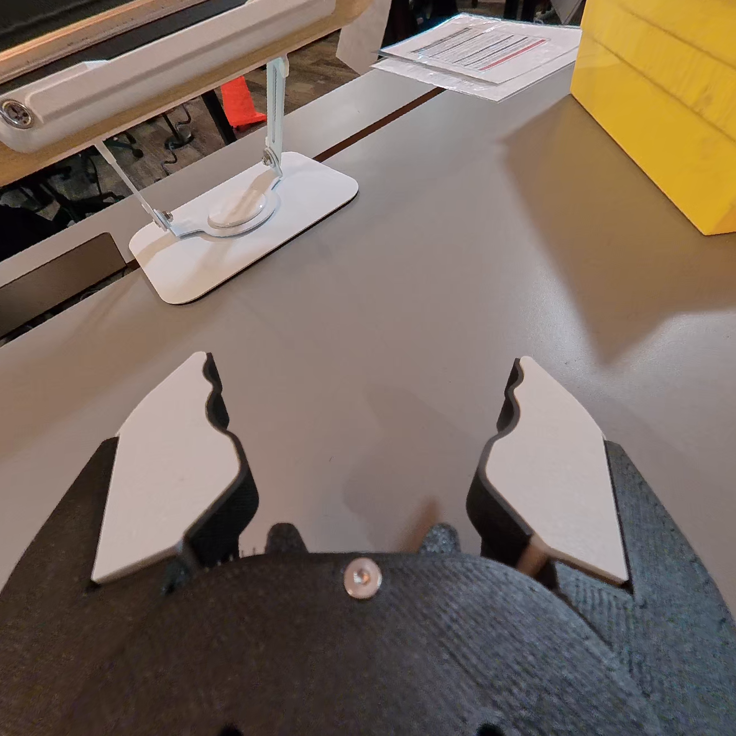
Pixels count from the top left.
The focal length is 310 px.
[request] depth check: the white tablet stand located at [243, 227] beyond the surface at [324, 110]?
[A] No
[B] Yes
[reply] A
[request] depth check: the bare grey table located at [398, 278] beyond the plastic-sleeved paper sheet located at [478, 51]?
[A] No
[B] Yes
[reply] A
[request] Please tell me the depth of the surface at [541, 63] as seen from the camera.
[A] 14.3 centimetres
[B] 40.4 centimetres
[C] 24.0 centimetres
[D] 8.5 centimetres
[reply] B
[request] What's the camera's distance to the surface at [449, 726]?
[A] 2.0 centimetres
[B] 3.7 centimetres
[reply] B
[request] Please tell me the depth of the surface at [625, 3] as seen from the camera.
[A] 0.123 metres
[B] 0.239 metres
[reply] B
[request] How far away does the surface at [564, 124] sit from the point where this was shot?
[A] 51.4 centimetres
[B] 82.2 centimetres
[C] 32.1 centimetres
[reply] C
